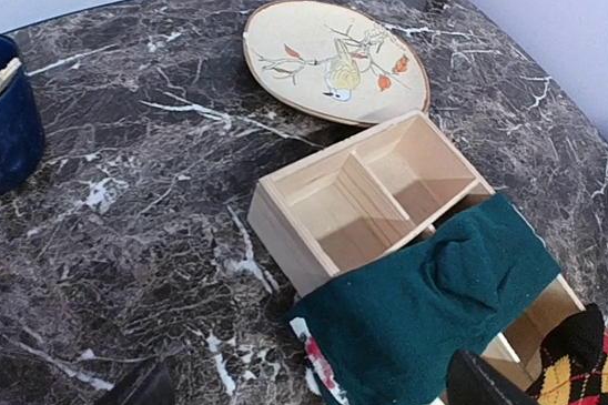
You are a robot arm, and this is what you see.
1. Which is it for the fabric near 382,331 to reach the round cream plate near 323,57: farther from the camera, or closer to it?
Farther.
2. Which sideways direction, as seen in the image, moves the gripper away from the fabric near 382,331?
Left.
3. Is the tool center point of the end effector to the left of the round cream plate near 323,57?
Yes.
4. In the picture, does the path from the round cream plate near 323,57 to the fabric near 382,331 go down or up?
Down.
